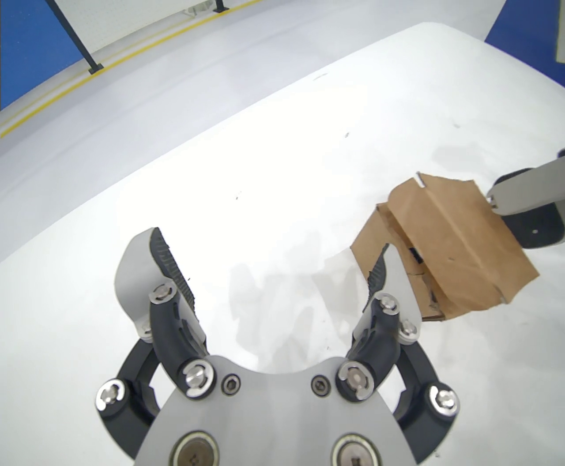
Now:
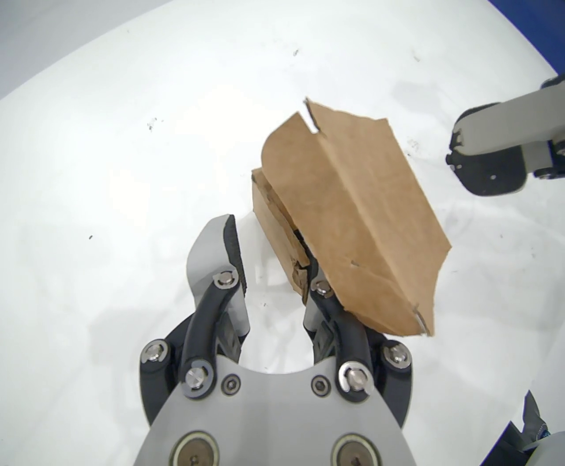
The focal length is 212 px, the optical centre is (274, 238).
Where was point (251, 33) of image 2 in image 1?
[310, 124]
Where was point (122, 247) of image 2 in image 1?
[211, 288]
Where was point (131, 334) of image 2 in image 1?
hidden
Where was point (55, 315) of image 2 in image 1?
hidden
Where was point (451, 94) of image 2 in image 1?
[494, 151]
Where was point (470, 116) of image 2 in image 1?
[502, 183]
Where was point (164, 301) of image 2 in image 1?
[241, 336]
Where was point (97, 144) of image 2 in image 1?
[198, 210]
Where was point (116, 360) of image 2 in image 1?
hidden
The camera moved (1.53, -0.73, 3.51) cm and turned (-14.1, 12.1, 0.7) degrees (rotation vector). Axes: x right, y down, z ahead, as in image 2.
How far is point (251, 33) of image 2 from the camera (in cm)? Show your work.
In image 1: (310, 124)
Lens distortion: too large to triangulate
Estimated depth ≈ 22.6 cm
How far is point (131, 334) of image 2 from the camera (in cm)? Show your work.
In image 1: hidden, so can't triangulate
Estimated depth ≈ 15.8 cm
